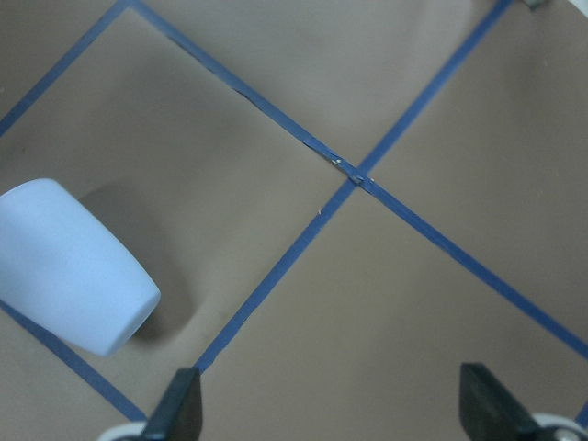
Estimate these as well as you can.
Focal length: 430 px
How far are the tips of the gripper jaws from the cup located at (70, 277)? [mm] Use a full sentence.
Distance from the claw tips to the cup located at (70, 277) is estimated at 180 millimeters.
